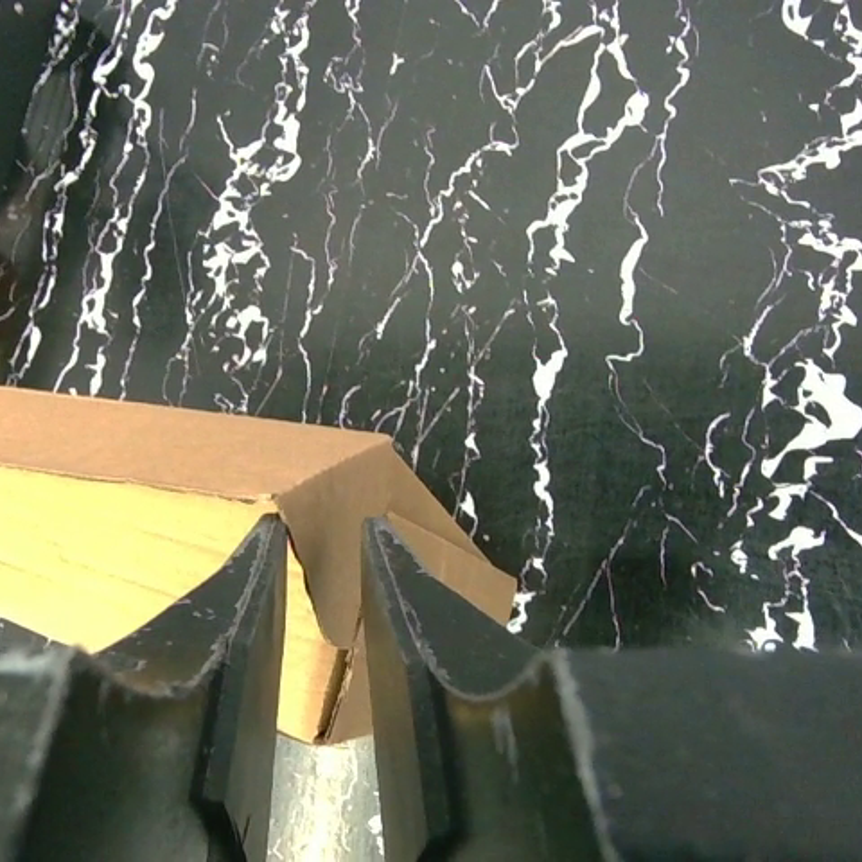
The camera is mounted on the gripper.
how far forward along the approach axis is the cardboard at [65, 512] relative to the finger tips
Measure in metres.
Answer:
about 0.054m
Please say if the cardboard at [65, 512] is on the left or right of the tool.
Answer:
left
